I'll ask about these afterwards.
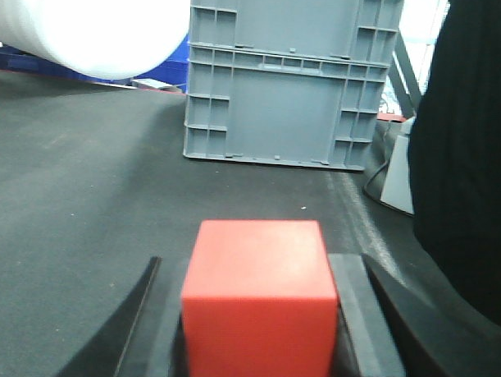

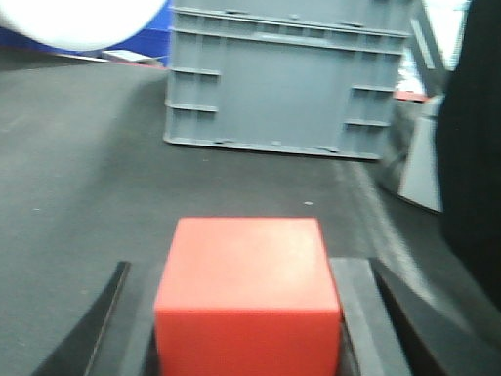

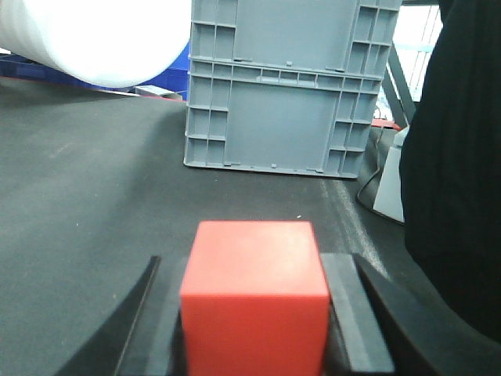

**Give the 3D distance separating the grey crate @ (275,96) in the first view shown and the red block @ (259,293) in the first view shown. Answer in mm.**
about 749 millimeters

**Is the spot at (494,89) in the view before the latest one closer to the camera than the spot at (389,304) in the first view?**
no

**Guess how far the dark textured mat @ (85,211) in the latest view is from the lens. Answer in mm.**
about 627 millimeters

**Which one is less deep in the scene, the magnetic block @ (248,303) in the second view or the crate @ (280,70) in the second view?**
the magnetic block

